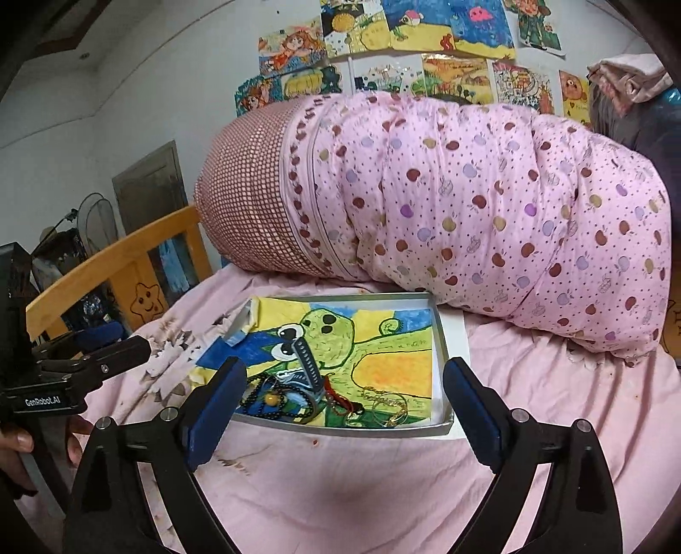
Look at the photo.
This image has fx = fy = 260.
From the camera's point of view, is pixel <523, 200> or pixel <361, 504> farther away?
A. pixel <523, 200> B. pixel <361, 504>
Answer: A.
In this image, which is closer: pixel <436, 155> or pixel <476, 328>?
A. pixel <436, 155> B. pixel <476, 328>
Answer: A.
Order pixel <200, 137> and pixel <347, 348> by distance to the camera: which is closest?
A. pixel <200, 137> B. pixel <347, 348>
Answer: B.
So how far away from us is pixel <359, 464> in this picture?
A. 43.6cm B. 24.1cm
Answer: B.
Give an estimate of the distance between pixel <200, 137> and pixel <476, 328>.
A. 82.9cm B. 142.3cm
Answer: B.
